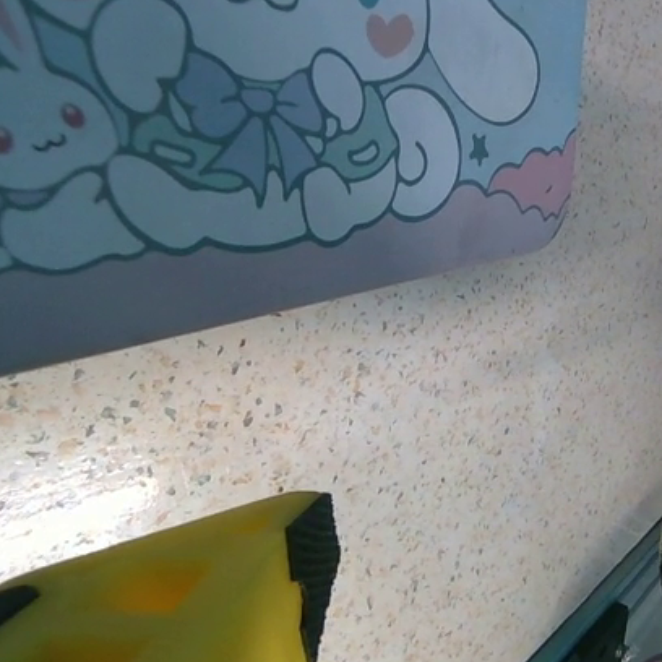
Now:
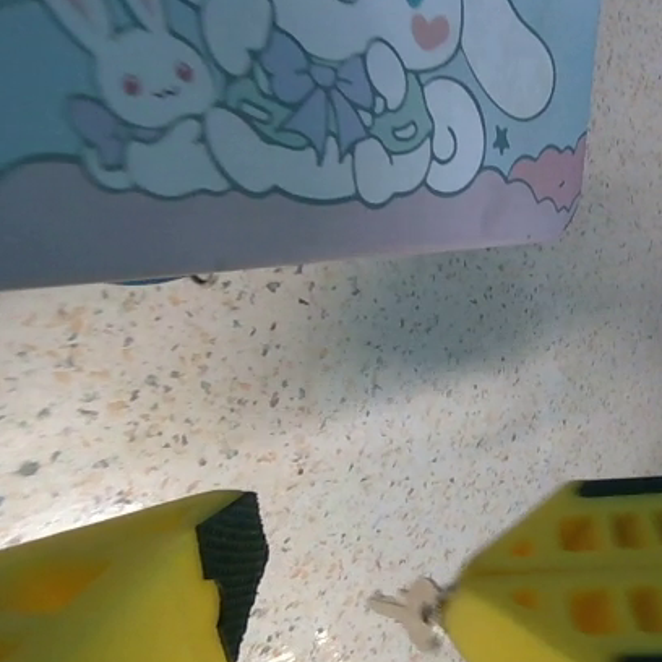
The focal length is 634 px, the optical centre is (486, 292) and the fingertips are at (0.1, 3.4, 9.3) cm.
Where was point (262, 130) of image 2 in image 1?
[183, 175]
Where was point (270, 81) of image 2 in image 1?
[190, 115]
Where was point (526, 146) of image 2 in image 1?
[508, 153]
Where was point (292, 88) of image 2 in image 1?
[220, 120]
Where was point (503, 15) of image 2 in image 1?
[477, 7]
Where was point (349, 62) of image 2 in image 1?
[291, 81]
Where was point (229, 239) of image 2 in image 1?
[149, 308]
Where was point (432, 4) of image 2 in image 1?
[391, 1]
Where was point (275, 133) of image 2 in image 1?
[200, 176]
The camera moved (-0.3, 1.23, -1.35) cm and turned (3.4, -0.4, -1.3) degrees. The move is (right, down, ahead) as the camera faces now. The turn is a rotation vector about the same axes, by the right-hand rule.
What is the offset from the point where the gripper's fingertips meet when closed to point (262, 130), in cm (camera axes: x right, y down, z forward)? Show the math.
In image 1: (183, 175)
Lens distortion: small
Corrected for the turn = (183, 175) rotated by (-3.4, 0.4, 1.3) degrees = (194, 207)
Shift in y = 207 - 130 = 77 px
Pixels from centre = 207 - 292 = -85 px
Depth = (focal length * move down - pixels from centre * move ahead) / shift = (634 * 1.23 - (-85) * (-1.35)) / 77 = (779.82 - 114.75) / 77 = 665.07 / 77 = 8.6 cm
Right of the camera = (x - centre x) * depth / focal length = (262 - 486) * 8.6 / 634 = -3.0 cm
Down from the camera = (y - centre y) * depth / focal length = (130 - 292) * 8.6 / 634 = -2.2 cm
From the fingertips = (right, down, depth) - fingertips = (-3.0, -2.2, 8.6) - (0.1, 3.4, 9.3) = (-3.1, -5.6, -0.7) cm
Between the fingers? no
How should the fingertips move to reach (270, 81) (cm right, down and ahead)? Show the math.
In image 1: (190, 115)
Lens distortion: small
Corrected for the turn = (190, 115) rotated by (-3.4, 0.4, 1.3) degrees = (203, 149)
Shift in y = 149 - 81 = 68 px
Pixels from centre = 149 - 292 = -143 px
Depth = (focal length * move down - pixels from centre * move ahead) / shift = (634 * 1.23 - (-143) * (-1.35)) / 68 = (779.82 - 193.05) / 68 = 586.77 / 68 = 8.6 cm
Right of the camera = (x - centre x) * depth / focal length = (270 - 486) * 8.6 / 634 = -2.9 cm
Down from the camera = (y - centre y) * depth / focal length = (81 - 292) * 8.6 / 634 = -2.9 cm
From the fingertips = (right, down, depth) - fingertips = (-2.9, -2.9, 8.6) - (0.1, 3.4, 9.3) = (-3.0, -6.3, -0.7) cm
Between the fingers? no
